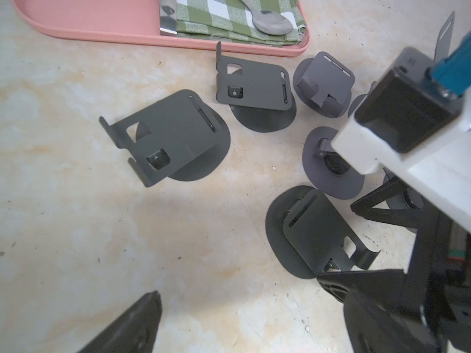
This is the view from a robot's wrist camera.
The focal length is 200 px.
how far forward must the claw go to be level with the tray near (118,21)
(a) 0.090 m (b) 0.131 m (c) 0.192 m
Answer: (c) 0.192 m
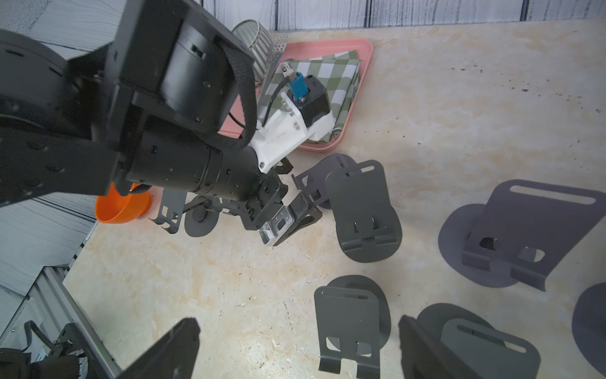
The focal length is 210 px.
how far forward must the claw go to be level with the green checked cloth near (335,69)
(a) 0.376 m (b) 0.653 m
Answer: (a) 0.376 m
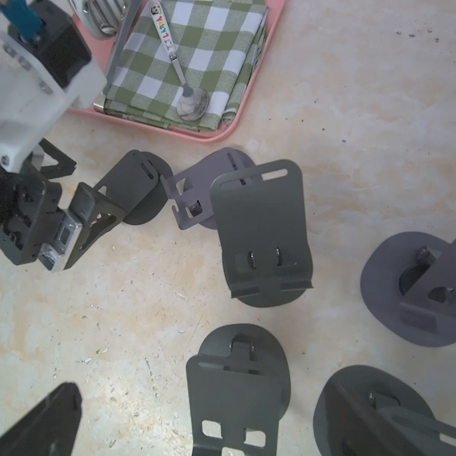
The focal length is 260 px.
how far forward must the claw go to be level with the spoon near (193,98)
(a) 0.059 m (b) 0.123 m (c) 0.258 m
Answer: (c) 0.258 m
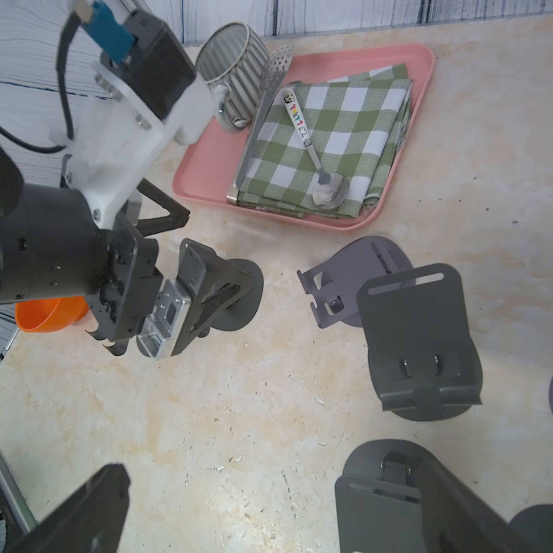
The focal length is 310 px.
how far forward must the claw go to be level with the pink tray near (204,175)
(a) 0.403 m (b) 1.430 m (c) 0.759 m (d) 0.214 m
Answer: (a) 0.403 m
